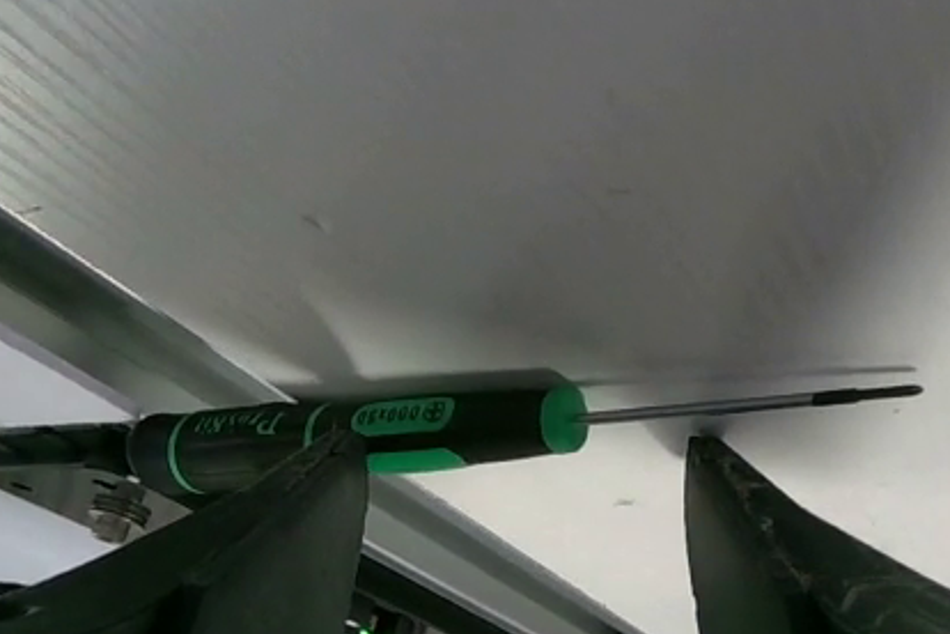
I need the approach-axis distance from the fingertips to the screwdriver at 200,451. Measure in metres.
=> 0.012 metres.
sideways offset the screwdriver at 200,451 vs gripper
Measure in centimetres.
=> Left by 6.3 centimetres.
